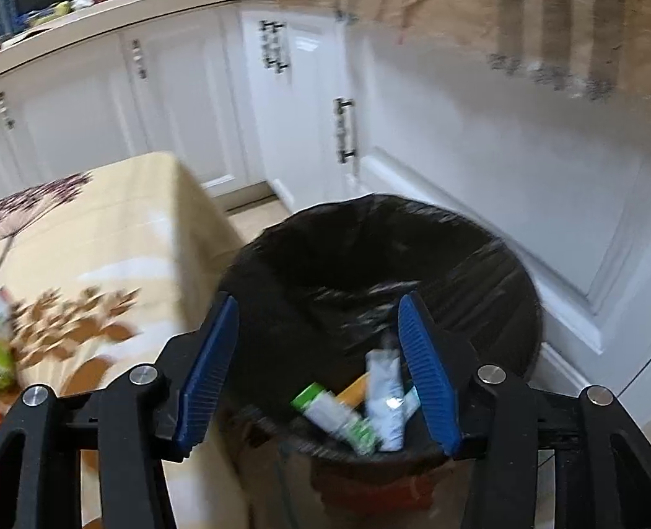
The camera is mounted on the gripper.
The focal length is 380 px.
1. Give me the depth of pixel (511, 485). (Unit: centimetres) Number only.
5.1
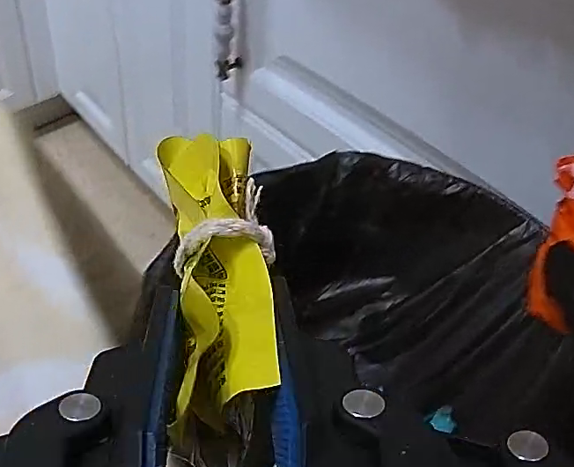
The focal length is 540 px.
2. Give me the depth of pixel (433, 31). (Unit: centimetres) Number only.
38.4
